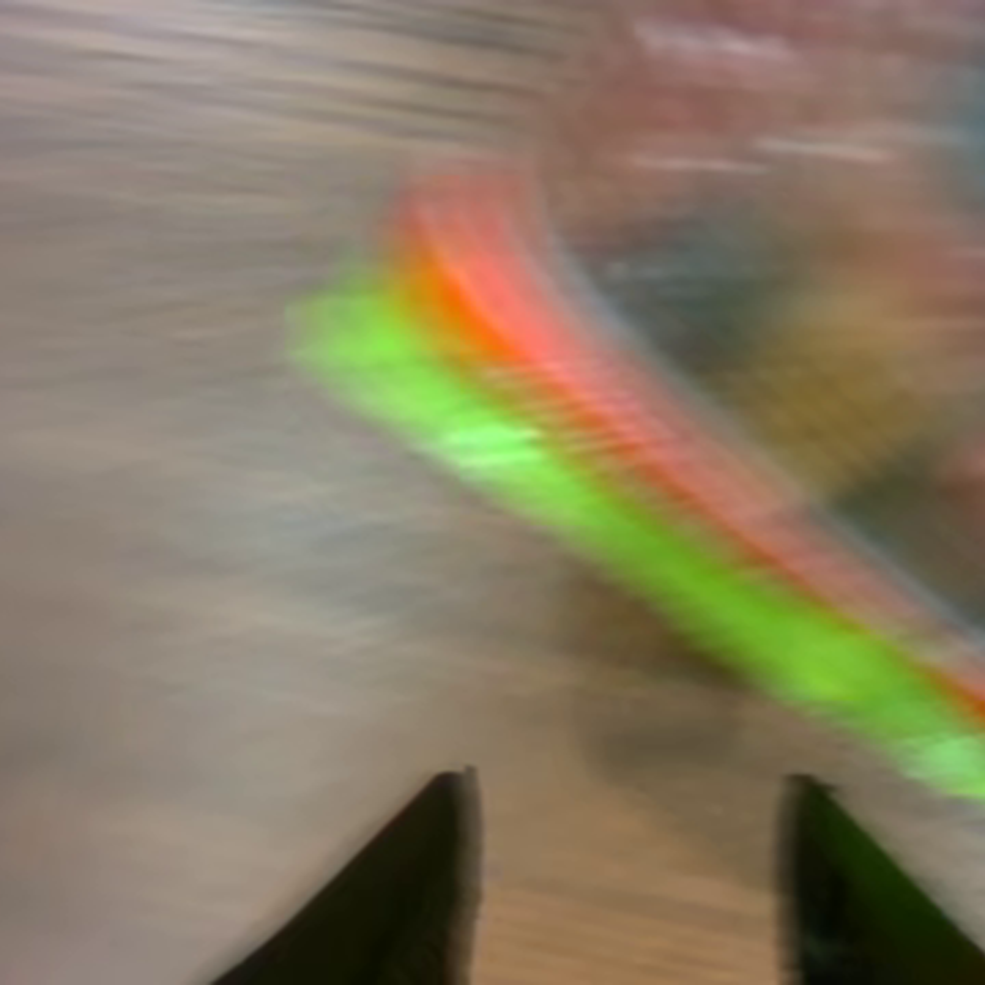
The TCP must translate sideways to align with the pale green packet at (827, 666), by twenty-three millimetres to the right.
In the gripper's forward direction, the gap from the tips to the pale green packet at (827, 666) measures eleven millimetres.
